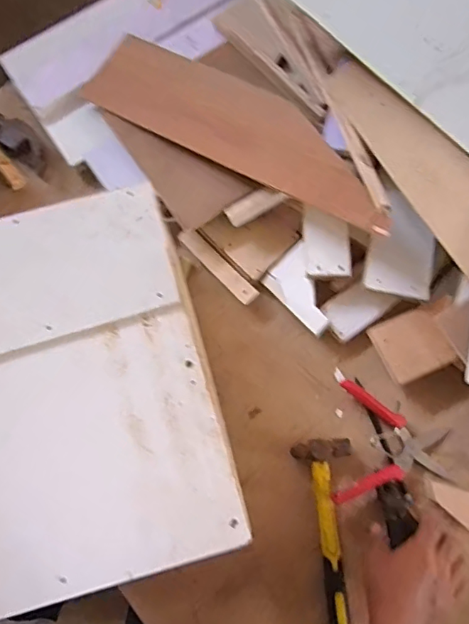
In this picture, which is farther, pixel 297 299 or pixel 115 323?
pixel 297 299

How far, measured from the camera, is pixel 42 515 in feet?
1.355

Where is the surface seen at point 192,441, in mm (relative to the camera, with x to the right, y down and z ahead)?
(-34, 107, 427)

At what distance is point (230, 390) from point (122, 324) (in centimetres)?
30.7

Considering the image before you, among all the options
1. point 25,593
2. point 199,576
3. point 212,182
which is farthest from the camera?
point 212,182

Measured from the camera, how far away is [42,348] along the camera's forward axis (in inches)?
16.60

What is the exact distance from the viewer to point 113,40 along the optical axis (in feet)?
2.772

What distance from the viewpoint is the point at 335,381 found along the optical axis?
2.369ft

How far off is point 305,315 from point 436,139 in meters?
0.288

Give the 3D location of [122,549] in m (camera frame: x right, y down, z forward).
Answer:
(-0.090, 0.192, 0.419)

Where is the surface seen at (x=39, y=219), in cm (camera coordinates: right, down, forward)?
(-16.1, -7.6, 42.7)

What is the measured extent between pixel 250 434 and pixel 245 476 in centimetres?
5.5

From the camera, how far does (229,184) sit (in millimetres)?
735

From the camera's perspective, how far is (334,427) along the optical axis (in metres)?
0.709

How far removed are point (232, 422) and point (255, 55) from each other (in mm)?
539

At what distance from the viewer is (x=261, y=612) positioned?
651 mm

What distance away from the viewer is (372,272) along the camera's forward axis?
0.717 m

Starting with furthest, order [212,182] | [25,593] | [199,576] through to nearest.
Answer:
1. [212,182]
2. [199,576]
3. [25,593]

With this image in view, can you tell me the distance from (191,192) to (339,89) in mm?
249

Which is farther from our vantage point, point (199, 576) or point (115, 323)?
point (199, 576)

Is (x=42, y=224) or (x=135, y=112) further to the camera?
(x=135, y=112)

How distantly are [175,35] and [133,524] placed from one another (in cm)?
73.6

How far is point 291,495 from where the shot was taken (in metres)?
0.679
